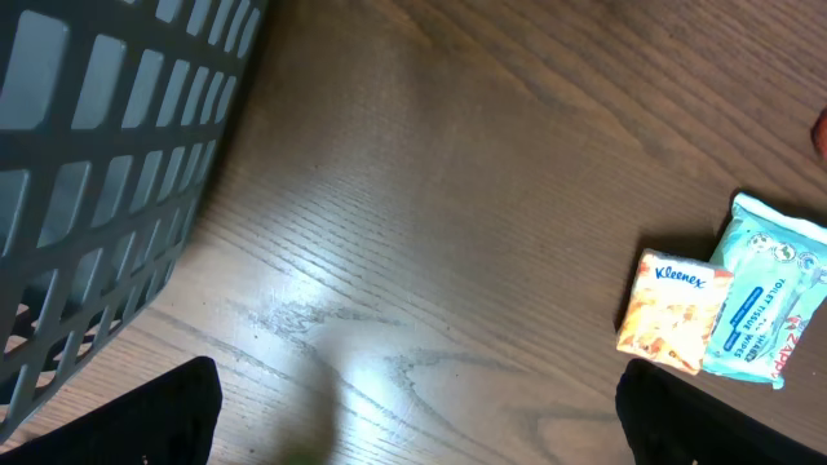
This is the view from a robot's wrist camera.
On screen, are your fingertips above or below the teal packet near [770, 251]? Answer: The fingertips appear below the teal packet near [770, 251] in the picture.
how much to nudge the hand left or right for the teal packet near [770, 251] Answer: Around 23.7 cm right.
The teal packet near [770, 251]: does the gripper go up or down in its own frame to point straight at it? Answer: Shift down.
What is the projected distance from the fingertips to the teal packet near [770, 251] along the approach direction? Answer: 17.4 cm ahead.
